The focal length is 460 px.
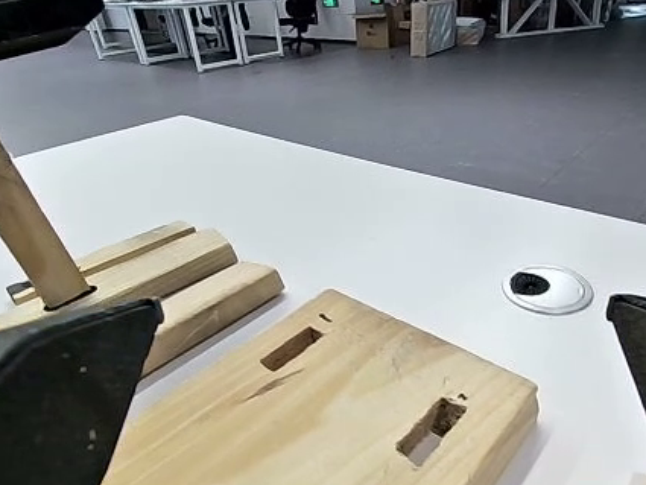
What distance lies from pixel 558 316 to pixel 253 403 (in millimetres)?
191

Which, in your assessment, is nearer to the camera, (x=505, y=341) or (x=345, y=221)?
(x=505, y=341)

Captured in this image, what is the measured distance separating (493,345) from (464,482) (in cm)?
11.5

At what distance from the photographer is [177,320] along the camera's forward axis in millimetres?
278

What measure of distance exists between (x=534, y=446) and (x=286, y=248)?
9.99 inches

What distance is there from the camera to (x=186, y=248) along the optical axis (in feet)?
1.174

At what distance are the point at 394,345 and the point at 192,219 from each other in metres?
0.302

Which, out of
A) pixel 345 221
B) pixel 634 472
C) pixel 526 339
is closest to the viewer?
pixel 634 472

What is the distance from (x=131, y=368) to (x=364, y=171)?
0.461m

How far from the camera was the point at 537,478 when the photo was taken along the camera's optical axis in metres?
0.179

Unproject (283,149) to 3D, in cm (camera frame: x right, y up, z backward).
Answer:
(-5.0, 12.1, -63.1)

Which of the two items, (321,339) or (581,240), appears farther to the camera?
(581,240)

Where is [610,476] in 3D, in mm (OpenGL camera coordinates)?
(120, -98, -174)

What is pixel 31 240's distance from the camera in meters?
0.279

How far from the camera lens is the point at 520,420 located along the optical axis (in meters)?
0.183

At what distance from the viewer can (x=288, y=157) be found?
598 millimetres

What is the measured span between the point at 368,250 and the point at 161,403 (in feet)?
0.682

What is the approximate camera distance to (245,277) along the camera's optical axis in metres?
0.314

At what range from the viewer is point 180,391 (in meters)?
0.217

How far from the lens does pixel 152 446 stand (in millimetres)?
192

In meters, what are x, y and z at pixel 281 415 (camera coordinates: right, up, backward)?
(-0.017, -0.074, -0.194)

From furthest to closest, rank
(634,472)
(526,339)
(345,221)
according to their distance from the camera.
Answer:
(345,221) > (526,339) > (634,472)

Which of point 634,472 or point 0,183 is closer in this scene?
point 634,472
